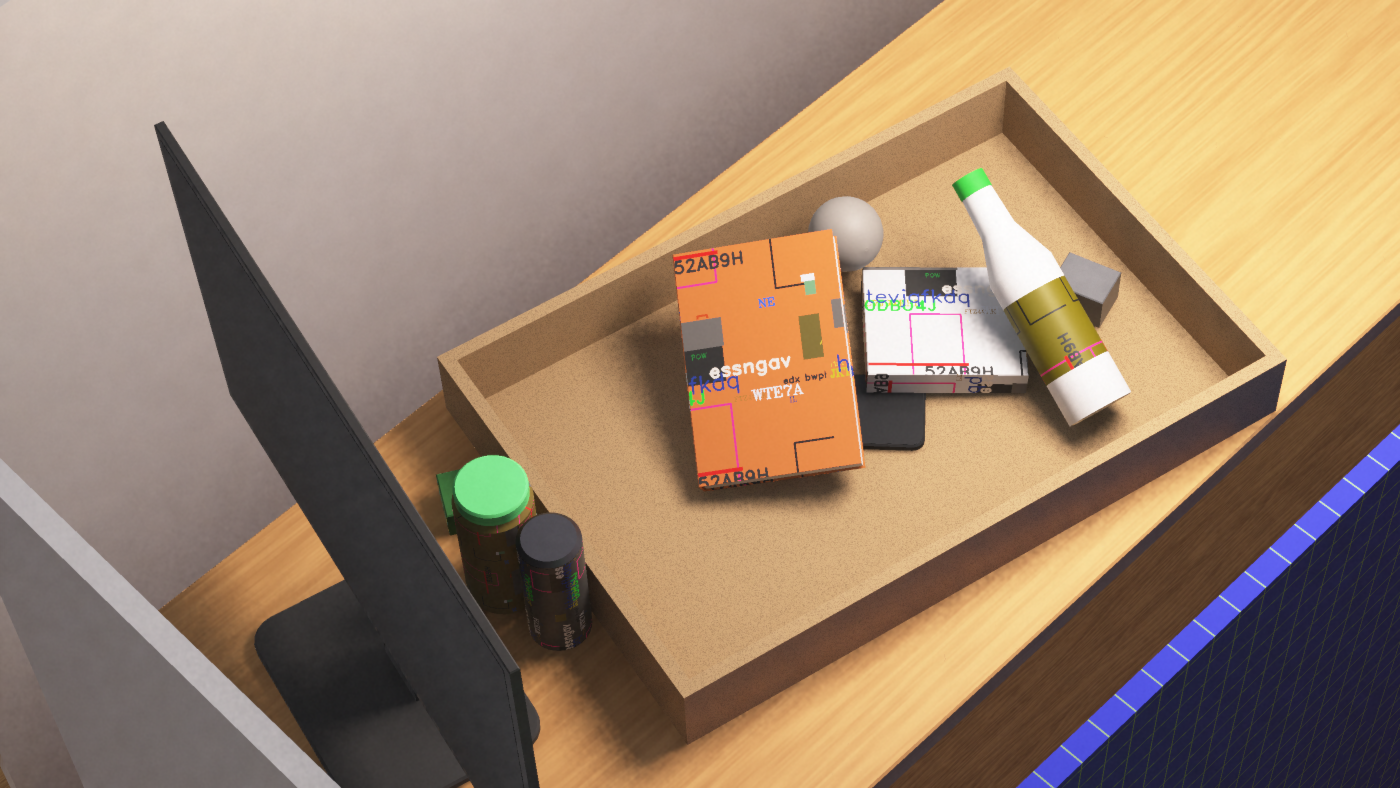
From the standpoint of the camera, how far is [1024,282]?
2.443 metres

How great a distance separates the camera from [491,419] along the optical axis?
2.419 m

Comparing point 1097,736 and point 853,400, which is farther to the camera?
point 853,400

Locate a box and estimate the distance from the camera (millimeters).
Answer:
(938, 333), 2504 millimeters

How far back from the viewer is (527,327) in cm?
248.0

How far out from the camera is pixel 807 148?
8.798ft

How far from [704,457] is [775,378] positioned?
0.295 ft

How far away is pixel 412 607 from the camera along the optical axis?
208.4 cm

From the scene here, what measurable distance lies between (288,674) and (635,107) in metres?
0.981

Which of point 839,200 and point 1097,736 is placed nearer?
point 1097,736

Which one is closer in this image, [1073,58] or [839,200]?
[839,200]

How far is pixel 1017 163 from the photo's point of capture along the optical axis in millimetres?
2658

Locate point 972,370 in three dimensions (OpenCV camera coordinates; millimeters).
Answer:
(235, -20, 2480)

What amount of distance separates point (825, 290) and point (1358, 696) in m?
0.601

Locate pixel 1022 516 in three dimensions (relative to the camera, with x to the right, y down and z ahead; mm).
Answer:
(265, 100, 2360)

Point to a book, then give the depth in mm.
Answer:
[768,361], 2441 mm

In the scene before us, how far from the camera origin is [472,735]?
210.0 cm

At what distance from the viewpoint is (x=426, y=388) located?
3155 millimetres

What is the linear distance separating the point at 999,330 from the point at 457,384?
0.474 m
